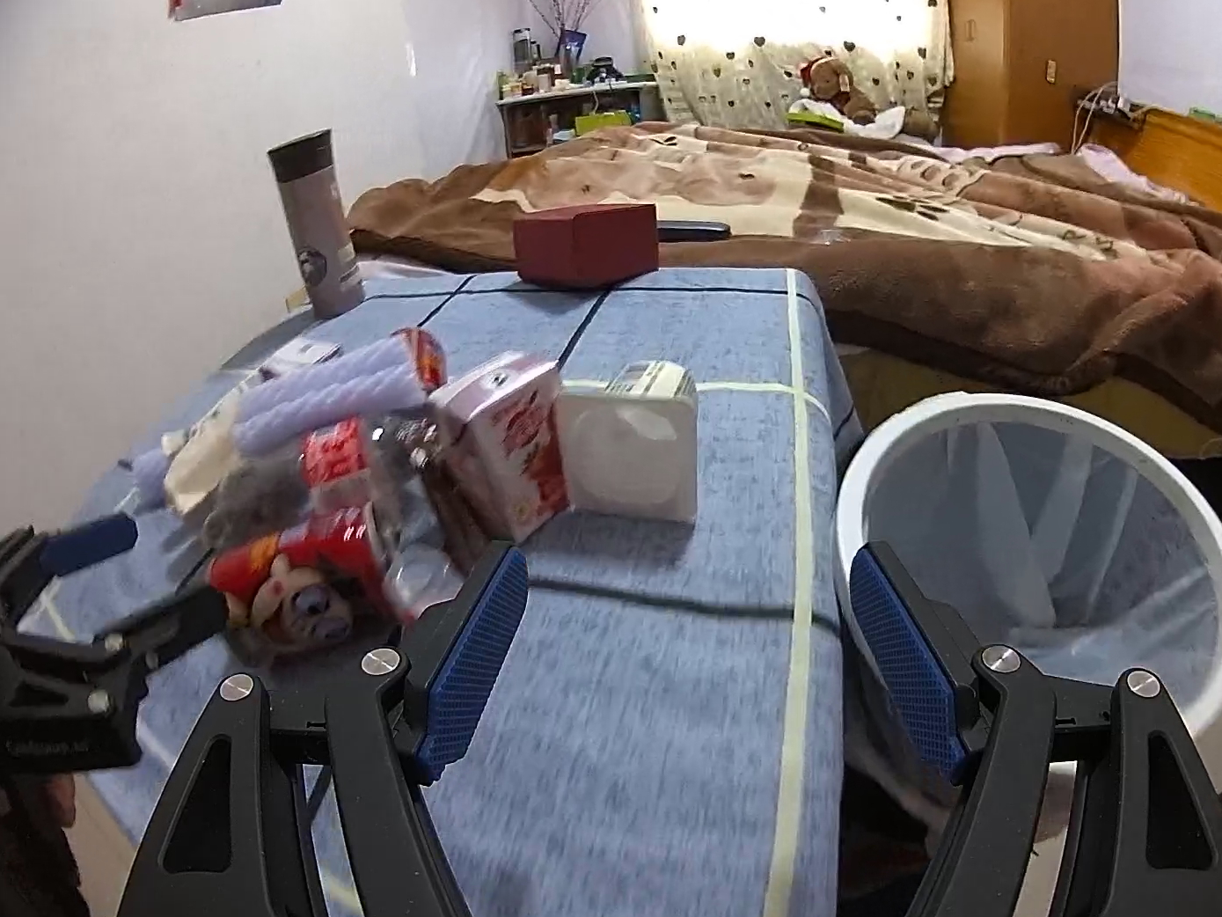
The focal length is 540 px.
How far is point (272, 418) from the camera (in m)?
0.211
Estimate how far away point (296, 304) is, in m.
1.220
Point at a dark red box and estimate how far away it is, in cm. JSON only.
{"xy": [581, 245], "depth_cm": 43.2}
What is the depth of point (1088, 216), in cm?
79.0
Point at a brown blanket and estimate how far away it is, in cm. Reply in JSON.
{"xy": [1026, 274], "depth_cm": 60.1}
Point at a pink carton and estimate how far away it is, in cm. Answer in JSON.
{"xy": [493, 413], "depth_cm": 20.1}
